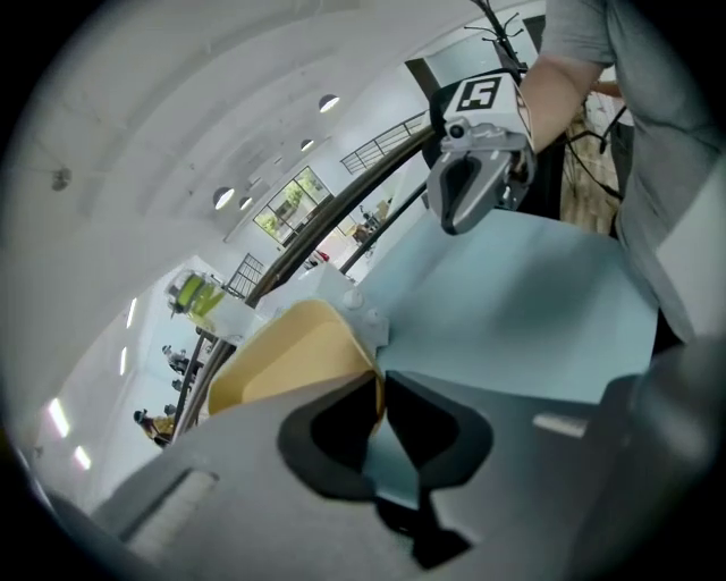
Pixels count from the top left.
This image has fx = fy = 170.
Operator: Looking at this photo, what's the depth of the surface at (424,224)?
a) 37.0 centimeters
b) 65.6 centimeters
c) 116.0 centimeters
Robot: b
Operator: When you look at this picture and think about how far things are from the camera, which would you say is nearer, the surface at (477,218) or the surface at (327,225)?
a) the surface at (477,218)
b) the surface at (327,225)
Robot: a
Operator: Find the depth of the surface at (494,268).
a) 82.5 centimeters
b) 177.8 centimeters
c) 382.9 centimeters
d) 38.3 centimeters
Robot: d
Operator: Is the surface at (342,275) nearer than 20 centimeters to the camera or not?
a) No
b) Yes
Robot: a
Operator: Is it the surface at (328,171) or the surface at (419,263) that's closer to the camera?
a) the surface at (419,263)
b) the surface at (328,171)
Robot: a
